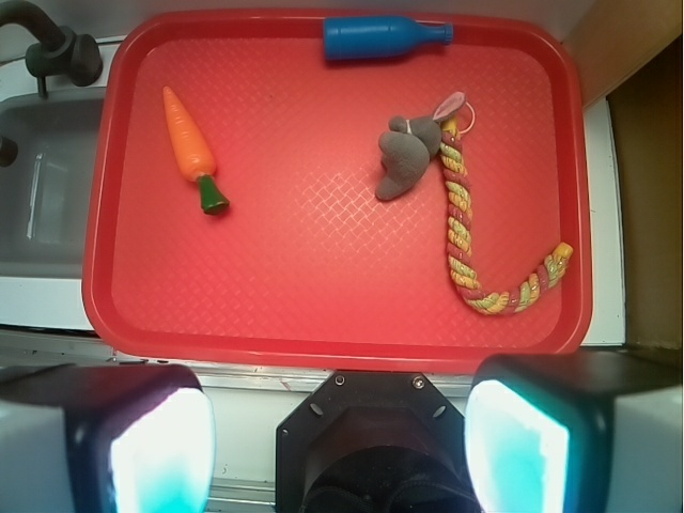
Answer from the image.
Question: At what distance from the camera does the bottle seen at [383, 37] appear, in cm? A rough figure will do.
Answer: 29

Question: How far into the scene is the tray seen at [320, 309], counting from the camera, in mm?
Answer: 296

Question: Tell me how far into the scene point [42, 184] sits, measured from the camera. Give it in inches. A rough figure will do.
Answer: 13

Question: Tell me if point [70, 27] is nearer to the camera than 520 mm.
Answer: yep

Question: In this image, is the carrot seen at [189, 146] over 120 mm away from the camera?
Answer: yep

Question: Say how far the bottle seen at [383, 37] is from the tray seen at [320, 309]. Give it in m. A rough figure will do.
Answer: 0.24

